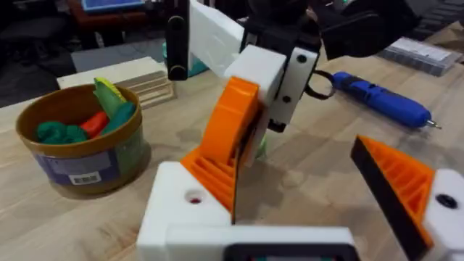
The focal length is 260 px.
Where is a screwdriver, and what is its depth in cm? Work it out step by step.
Location: (402, 109)
Endpoints: (381, 113), (392, 92)
Size in the image = sqrt((392 - 381)^2 + (113 - 92)^2) = 24 px
Actual size: about 4.5 cm
Depth = focal length * actual size / size in the image = 260 * 4.5 / 24 = 48.8 cm
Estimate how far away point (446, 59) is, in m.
0.684
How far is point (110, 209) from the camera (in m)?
0.331
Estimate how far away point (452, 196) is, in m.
0.110
